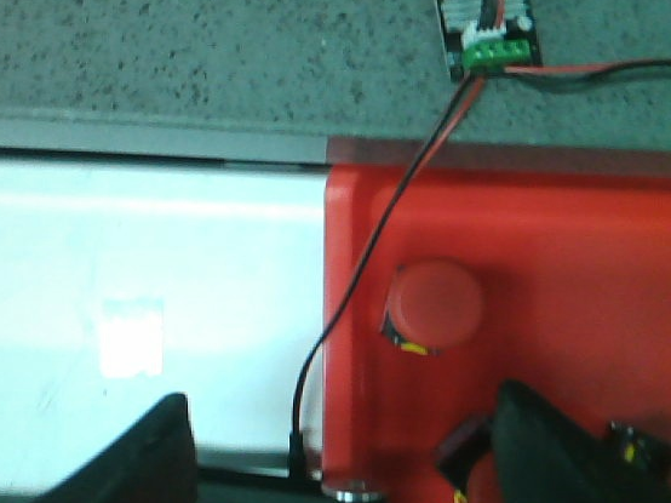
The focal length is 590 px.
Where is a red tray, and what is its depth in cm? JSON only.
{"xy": [602, 272], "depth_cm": 30.6}
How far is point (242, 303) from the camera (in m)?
0.299
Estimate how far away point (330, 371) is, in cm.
26.9
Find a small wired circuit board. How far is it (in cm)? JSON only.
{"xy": [481, 47], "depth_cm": 21.1}
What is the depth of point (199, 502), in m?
0.236
